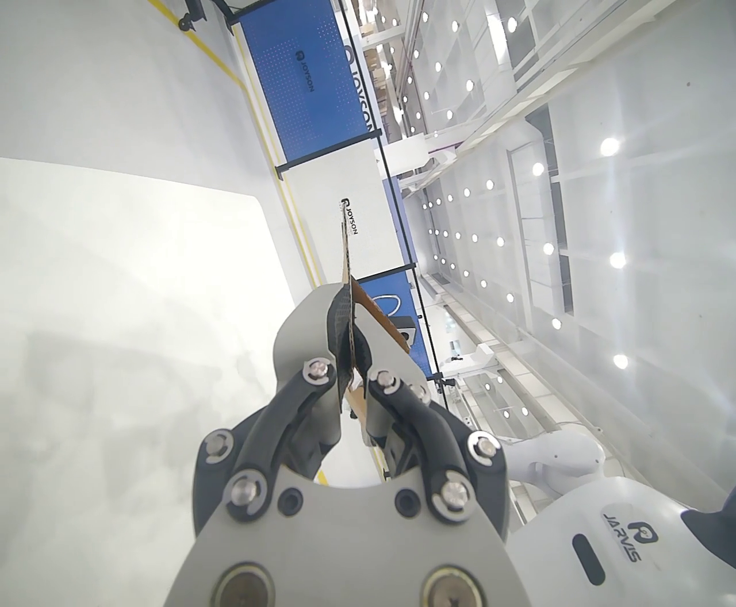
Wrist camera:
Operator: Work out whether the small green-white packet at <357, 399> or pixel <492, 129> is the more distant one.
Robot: Not visible
